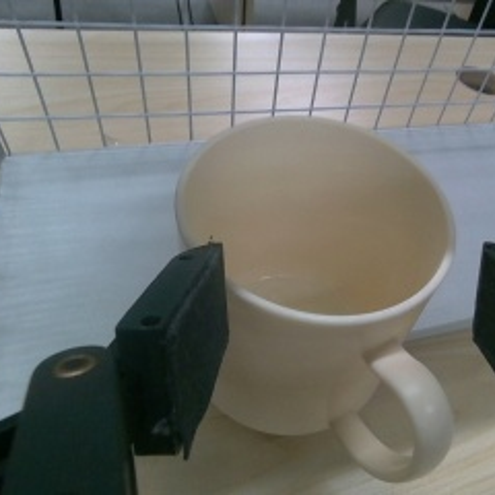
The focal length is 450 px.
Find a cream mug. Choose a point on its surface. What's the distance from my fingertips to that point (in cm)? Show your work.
Where the fingertips would meet: pixel (348, 273), depth ≈ 11.2 cm
Cream mug: pixel (324, 211), depth ≈ 19.2 cm
Forward = object depth − fingertip depth = 19.2 − 11.2 = 8.0 cm
Right of the fingertips ≈ -0.2 cm
Down from the fingertips ≈ -2.2 cm
Distance = √(forward² + right² + down²) = √(8.0² + (-0.2)² + (-2.2)²) = 8.3 cm
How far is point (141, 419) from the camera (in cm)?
6.8
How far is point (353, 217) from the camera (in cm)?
18.8
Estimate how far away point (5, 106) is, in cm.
29.1
